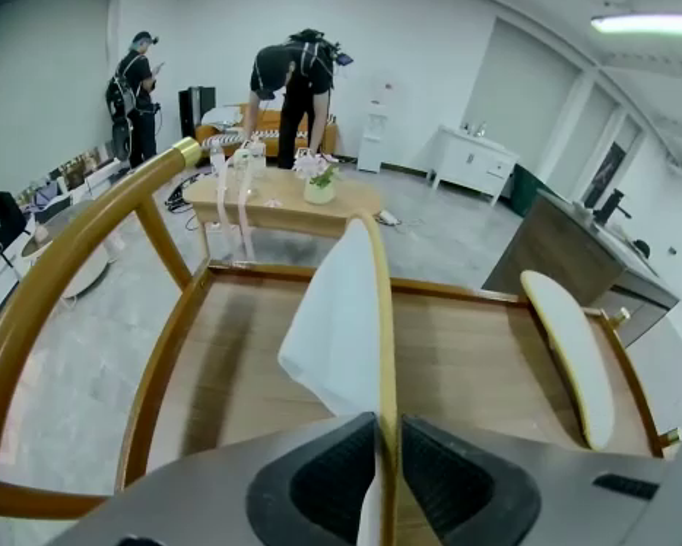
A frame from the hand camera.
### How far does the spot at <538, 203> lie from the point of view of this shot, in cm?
62.9 centimeters

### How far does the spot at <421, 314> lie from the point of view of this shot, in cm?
23.0 centimeters

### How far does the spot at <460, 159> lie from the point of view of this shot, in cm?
239.6 centimeters

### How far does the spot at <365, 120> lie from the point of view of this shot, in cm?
244.7 centimeters

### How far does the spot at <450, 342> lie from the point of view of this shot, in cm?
20.7 centimeters

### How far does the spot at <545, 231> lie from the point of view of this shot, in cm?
58.9 centimeters

